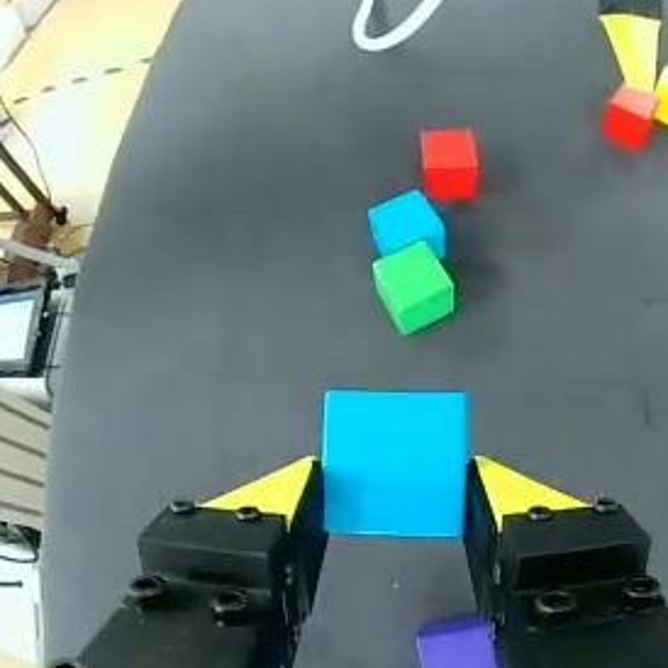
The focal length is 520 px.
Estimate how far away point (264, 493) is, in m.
0.08
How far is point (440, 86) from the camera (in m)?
0.36
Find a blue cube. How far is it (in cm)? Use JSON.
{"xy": [393, 447], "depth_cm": 10.1}
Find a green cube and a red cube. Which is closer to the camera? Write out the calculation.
Green cube: at (415, 288), depth ≈ 24.4 cm
Red cube: at (449, 149), depth ≈ 28.8 cm
Comparison: 24.4 < 28.8
Answer: green cube
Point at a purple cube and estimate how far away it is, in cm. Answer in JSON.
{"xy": [459, 661], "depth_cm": 15.7}
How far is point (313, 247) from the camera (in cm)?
29.4
